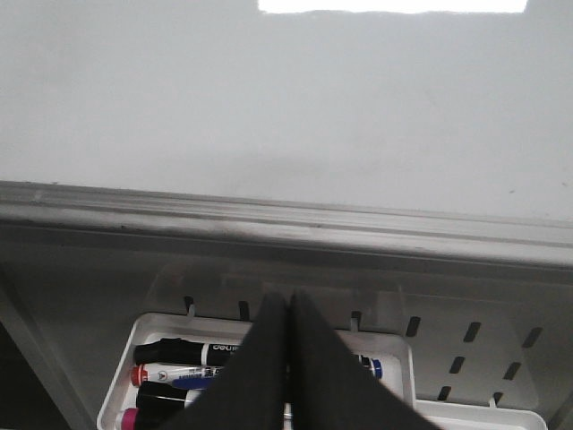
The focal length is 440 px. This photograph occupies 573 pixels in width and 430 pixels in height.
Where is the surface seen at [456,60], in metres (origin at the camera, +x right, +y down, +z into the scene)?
(0.075, -0.065, 0.199)

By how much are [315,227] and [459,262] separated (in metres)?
0.068

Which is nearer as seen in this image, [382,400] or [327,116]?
[382,400]

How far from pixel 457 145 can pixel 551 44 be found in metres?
0.060

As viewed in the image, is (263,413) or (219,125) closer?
(263,413)

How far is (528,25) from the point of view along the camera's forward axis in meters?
0.197

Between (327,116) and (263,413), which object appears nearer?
(263,413)

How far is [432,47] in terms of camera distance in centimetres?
20.0

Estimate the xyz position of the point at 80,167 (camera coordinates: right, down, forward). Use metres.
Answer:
(-0.101, -0.018, 0.213)

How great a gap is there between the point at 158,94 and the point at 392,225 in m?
0.126

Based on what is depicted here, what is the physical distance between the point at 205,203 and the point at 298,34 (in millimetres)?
90

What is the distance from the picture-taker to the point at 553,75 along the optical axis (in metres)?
0.197

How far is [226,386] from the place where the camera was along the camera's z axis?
2.85 inches

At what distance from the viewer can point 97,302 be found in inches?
12.77

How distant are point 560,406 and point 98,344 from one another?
0.379m

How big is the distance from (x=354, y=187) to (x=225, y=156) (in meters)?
0.063

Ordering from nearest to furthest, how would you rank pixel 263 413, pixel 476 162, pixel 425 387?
pixel 263 413
pixel 476 162
pixel 425 387

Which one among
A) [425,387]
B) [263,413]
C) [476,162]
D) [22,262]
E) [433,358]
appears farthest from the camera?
[425,387]

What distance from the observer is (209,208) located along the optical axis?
207mm

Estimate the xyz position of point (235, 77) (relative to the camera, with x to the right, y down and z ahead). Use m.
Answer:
(-0.026, -0.060, 0.207)

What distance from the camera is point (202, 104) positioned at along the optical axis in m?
0.209

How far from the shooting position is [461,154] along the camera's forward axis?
0.200 meters

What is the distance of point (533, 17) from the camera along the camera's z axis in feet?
0.646
